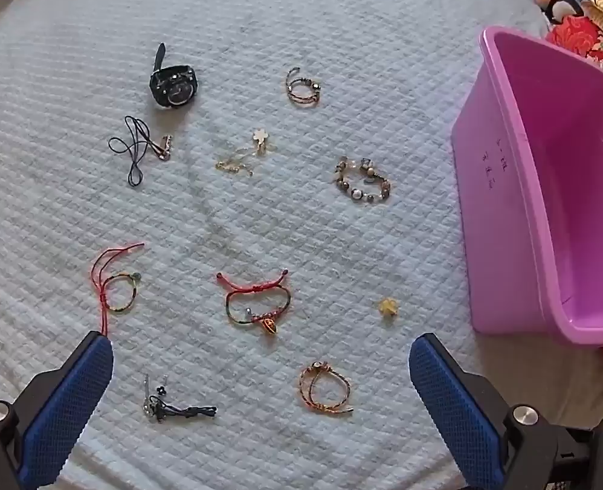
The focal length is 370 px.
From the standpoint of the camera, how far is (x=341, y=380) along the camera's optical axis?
39.6 cm

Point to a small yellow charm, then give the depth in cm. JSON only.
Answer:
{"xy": [389, 308], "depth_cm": 41.5}

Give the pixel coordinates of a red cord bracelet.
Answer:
[259, 302]

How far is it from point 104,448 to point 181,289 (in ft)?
0.717

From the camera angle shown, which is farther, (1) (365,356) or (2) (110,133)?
(2) (110,133)

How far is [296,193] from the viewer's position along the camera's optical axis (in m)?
0.451

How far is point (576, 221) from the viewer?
45.4 cm

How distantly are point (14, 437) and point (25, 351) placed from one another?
1.395 feet

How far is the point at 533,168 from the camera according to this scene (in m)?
0.280

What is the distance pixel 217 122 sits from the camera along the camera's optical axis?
1.549ft

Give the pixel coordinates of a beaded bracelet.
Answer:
(362, 181)

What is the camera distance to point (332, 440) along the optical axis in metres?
0.369

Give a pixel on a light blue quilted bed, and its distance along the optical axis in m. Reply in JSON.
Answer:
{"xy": [81, 81], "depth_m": 0.486}

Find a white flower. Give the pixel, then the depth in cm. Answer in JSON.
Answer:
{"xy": [261, 138], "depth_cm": 46.8}

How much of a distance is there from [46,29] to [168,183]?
496 millimetres

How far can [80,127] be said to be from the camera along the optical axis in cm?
46.3

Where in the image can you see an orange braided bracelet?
(324,390)

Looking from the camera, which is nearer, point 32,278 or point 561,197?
point 32,278

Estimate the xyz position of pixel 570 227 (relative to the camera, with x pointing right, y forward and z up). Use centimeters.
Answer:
(42.0, 46.5, 2.2)

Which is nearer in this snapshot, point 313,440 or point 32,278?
point 313,440

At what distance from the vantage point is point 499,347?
415 millimetres

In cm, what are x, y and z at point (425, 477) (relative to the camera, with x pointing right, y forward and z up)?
(15.5, 36.3, -27.6)

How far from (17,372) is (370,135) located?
570 millimetres
